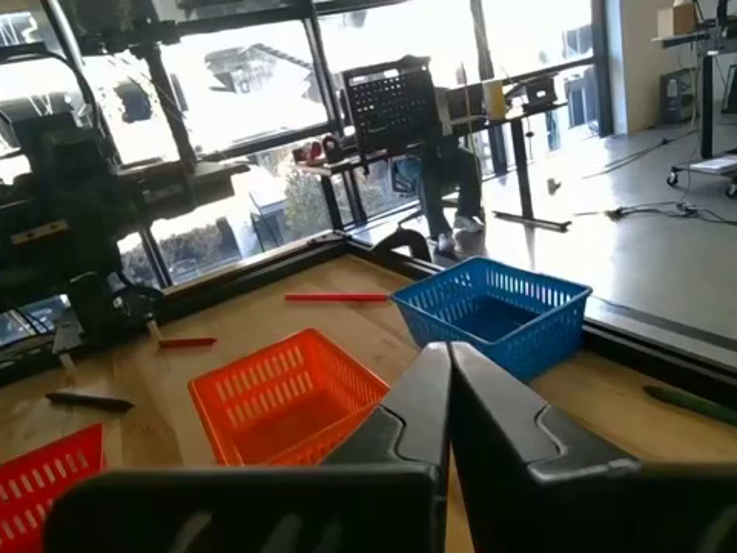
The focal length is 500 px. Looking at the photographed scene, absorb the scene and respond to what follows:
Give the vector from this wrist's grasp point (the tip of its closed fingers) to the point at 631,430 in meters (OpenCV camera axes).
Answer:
(0.156, 0.084, 0.207)

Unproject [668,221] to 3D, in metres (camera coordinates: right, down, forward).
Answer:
(1.750, -0.318, 2.752)

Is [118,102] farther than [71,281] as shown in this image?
Yes

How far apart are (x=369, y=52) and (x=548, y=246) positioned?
6.686 feet

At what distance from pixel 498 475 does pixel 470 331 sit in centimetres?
42.4

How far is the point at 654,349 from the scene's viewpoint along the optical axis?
1.195 ft

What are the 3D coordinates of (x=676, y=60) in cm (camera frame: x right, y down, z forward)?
(324.5, -227.6, 495.7)

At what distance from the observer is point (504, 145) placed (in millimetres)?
3859

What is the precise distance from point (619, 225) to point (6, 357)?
3033 mm

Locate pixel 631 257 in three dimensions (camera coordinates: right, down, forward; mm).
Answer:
(1360, -99, 2455)

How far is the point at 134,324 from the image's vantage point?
69.4cm

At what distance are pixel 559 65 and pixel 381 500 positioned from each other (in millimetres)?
5333

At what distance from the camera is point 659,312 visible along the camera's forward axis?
1.933 meters

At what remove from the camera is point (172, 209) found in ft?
1.975

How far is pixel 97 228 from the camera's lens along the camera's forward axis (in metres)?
0.553

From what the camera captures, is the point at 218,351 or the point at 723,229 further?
the point at 723,229

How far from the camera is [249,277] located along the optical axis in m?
0.777

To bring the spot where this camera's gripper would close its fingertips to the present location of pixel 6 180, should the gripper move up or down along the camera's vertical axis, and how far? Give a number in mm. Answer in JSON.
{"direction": "up", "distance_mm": 128}

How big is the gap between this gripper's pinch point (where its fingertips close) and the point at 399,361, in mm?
370

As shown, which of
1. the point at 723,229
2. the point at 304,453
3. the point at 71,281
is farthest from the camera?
the point at 723,229

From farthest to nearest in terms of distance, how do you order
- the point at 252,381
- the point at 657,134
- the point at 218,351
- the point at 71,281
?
1. the point at 657,134
2. the point at 71,281
3. the point at 218,351
4. the point at 252,381

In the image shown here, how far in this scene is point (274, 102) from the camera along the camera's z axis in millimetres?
3552

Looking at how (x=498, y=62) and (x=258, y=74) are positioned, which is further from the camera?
(x=498, y=62)

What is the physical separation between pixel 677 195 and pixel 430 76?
6.236 ft

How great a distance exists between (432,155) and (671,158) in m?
2.420

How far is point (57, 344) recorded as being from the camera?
67.0 cm

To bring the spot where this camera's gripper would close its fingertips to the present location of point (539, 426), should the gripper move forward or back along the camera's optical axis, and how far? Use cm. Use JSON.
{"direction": "back", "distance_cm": 4.2}
